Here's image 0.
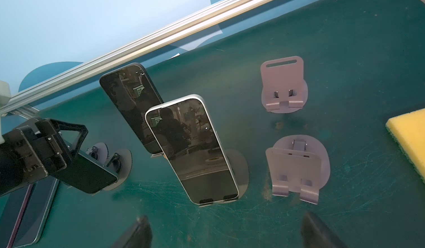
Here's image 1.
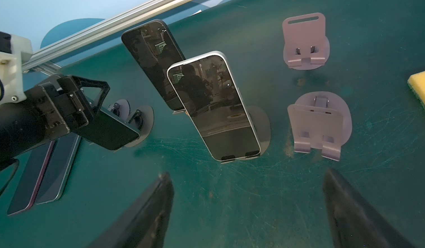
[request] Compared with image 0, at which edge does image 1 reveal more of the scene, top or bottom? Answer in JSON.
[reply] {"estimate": "bottom"}
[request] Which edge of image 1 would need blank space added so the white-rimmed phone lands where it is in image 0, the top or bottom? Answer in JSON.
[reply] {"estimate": "top"}
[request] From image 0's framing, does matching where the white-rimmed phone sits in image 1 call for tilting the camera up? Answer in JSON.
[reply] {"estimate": "no"}
